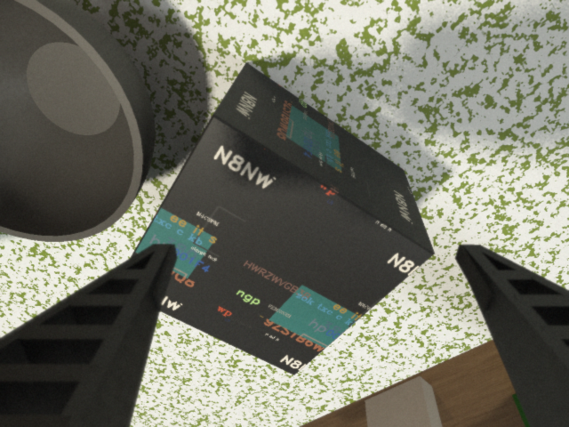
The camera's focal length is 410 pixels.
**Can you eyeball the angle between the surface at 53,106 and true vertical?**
90°

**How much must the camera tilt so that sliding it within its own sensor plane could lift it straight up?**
57°

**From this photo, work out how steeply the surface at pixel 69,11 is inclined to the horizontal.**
85°

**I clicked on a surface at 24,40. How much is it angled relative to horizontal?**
39°

